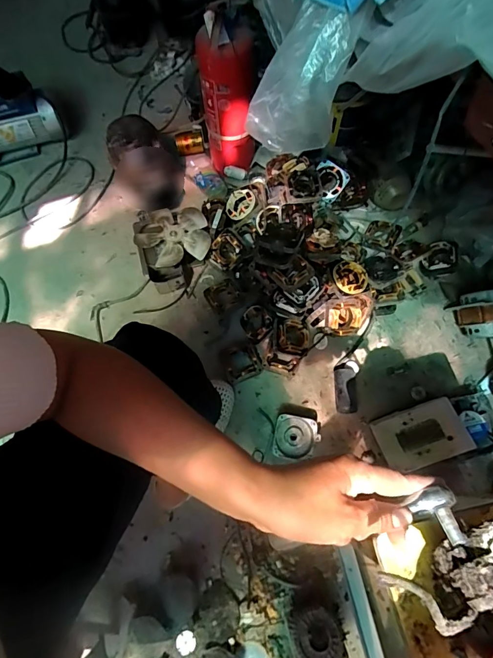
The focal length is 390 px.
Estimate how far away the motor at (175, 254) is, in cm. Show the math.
Edge pixels: (167, 209), (167, 292)
Real span ≈ 21.4 cm
Span in pixels = 292 − 209 = 83 px
Depth = focal length × real span / span in pixels = 390 × 21.4 / 83 = 100.6 cm
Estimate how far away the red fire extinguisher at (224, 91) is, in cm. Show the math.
Edge pixels: (212, 38), (221, 174)
Real span ≈ 34.8 cm
Span in pixels = √((221 − 212)² + (174 − 38)²) = 136 px
Depth = focal length × real span / span in pixels = 390 × 34.8 / 136 = 99.8 cm
